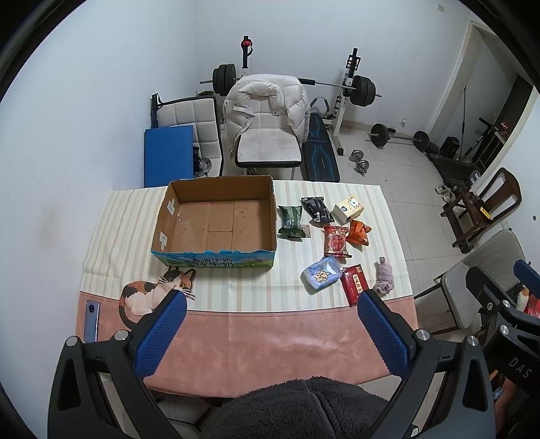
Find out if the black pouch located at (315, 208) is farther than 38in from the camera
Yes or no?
no
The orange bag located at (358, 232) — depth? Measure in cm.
59
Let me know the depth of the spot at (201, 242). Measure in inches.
23
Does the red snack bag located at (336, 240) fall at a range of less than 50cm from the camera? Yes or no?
no
